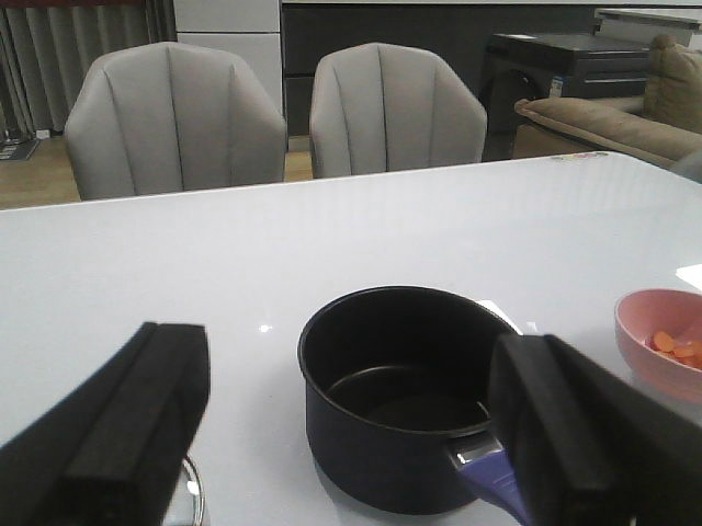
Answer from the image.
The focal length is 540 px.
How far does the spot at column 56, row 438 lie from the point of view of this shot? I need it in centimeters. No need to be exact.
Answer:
About 7cm
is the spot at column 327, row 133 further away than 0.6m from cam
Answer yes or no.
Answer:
Yes
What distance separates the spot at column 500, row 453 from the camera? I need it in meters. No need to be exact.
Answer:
About 0.32m
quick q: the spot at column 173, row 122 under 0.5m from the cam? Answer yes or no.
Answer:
No
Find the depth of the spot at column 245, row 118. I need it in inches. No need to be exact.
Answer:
About 49in
